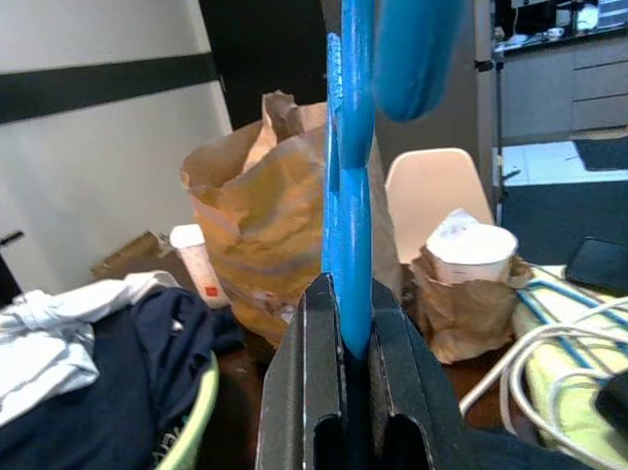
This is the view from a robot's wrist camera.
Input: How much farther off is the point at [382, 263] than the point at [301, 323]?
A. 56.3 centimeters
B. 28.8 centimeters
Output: B
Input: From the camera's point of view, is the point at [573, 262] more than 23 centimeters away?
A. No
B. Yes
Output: B
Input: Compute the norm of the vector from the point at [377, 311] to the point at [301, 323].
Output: 1.6 centimeters.
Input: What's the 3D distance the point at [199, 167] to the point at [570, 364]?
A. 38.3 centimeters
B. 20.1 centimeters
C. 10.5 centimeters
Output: A
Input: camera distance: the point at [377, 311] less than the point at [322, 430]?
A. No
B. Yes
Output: A
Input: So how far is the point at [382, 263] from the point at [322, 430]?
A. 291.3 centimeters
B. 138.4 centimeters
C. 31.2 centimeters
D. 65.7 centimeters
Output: C
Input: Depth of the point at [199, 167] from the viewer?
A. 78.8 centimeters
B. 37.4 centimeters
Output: B
